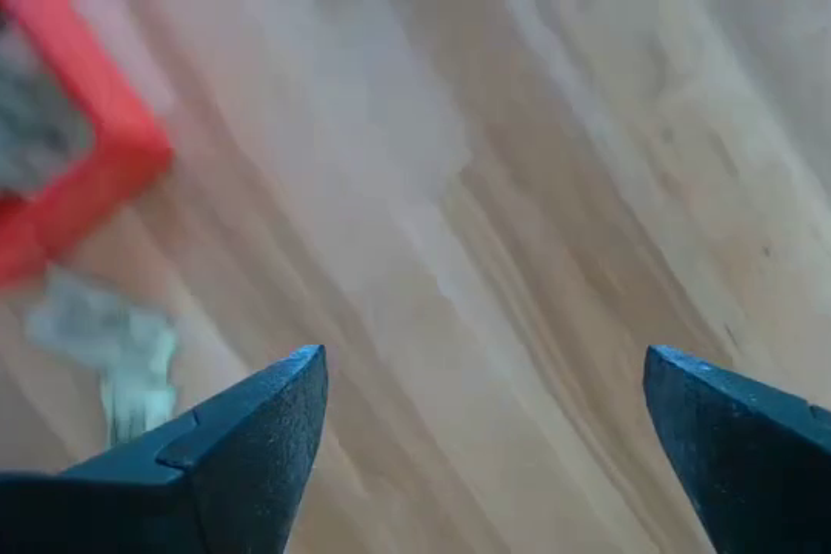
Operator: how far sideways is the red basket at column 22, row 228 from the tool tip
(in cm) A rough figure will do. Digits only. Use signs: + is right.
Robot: -14
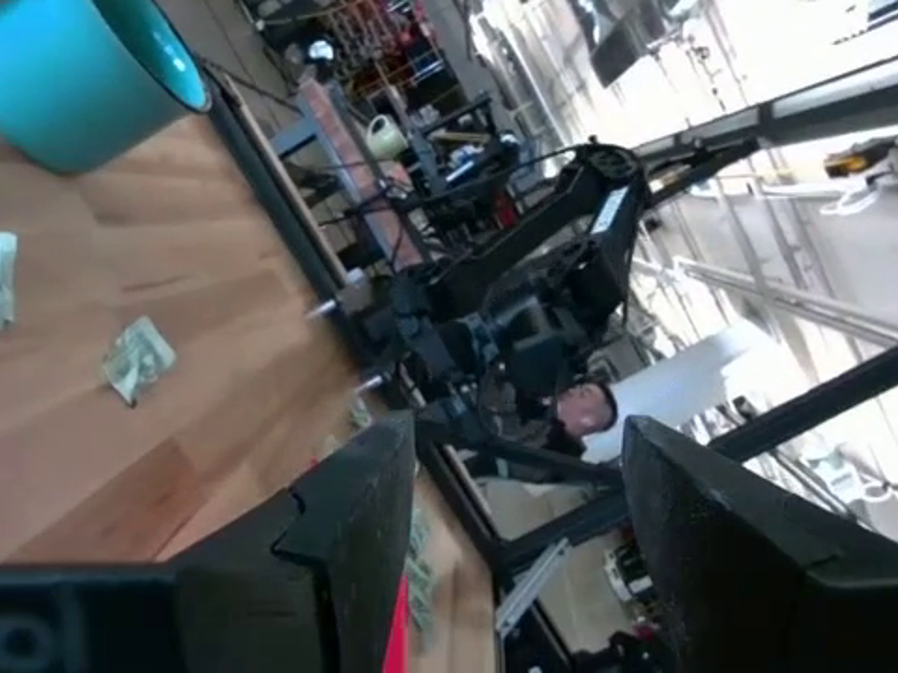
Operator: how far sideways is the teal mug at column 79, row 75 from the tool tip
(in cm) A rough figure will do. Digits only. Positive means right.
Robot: -23
